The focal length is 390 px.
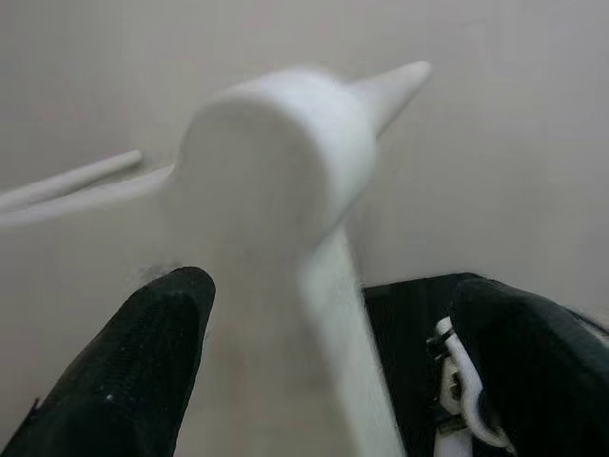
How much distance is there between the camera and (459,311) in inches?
3.83

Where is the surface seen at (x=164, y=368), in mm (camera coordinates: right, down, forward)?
(-26, 25, 70)

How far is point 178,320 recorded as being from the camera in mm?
77

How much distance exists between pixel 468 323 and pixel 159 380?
0.07 m

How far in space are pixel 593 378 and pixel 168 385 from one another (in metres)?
0.07

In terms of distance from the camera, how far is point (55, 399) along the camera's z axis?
59 millimetres

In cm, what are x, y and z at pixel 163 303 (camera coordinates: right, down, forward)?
(-2.9, 1.5, 7.6)

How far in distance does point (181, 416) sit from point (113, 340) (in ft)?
0.07

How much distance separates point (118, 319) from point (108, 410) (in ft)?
0.07

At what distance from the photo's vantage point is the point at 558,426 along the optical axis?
6.4 centimetres

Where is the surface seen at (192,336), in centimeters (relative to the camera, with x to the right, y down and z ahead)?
(-2.4, 2.3, 8.2)

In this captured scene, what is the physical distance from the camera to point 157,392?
0.07 meters

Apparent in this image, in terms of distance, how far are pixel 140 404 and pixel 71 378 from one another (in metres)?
0.01

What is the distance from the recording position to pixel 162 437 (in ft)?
0.22

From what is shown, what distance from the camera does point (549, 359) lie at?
6.5 cm

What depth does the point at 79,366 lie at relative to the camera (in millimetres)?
64

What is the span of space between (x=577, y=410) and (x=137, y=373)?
70 mm

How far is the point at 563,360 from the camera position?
6.3cm
